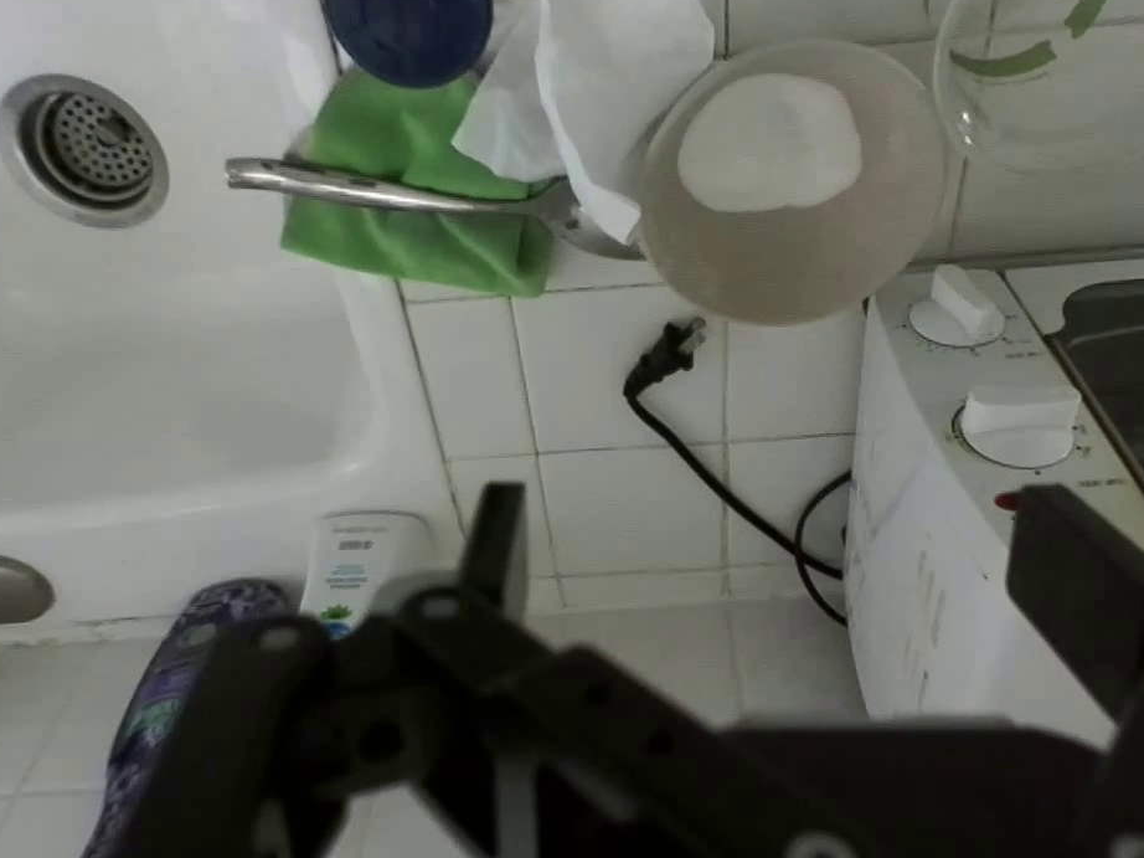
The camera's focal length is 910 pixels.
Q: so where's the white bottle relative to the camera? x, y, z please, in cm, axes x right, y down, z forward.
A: (-14.0, 8.1, 55.1)
